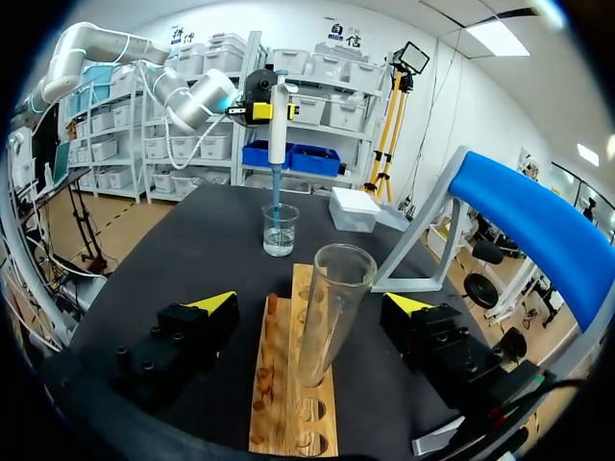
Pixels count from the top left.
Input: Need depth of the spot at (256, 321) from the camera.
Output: 248 millimeters
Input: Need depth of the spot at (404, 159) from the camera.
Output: 2213 millimeters
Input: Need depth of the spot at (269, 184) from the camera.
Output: 2004 millimeters
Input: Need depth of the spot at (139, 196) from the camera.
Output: 1929 millimeters
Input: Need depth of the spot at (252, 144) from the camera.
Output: 1834 millimeters
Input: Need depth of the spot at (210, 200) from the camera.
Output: 528 millimeters
